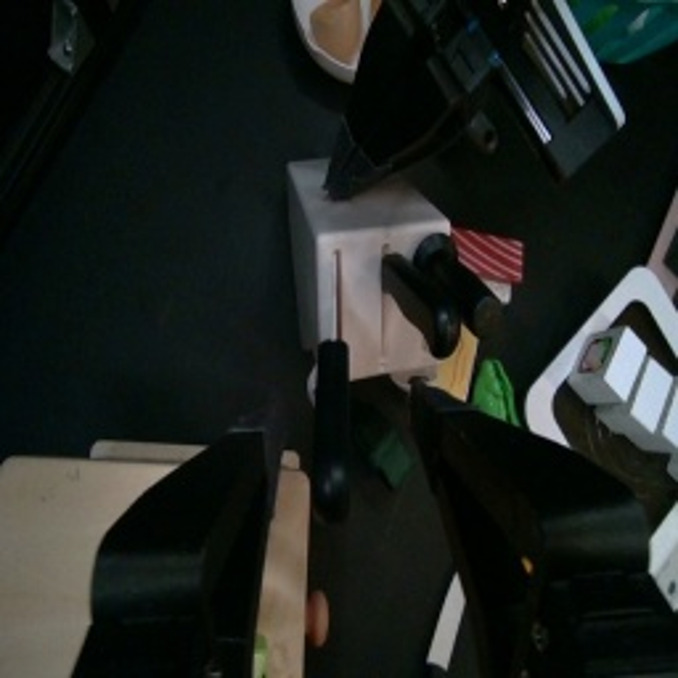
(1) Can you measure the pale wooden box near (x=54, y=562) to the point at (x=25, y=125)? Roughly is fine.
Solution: Approximately 23 centimetres
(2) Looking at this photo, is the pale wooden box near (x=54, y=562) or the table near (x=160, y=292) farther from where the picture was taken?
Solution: The table
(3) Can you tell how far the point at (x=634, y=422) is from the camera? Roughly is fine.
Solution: Approximately 27 centimetres
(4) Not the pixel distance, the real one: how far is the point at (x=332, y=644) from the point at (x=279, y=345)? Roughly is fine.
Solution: Approximately 16 centimetres
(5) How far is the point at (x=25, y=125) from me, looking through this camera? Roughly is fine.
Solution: Approximately 28 centimetres
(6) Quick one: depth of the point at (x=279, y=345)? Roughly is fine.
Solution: Approximately 30 centimetres
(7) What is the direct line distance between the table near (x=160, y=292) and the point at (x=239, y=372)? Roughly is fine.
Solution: Approximately 7 centimetres
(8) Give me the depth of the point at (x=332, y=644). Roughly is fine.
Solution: Approximately 29 centimetres
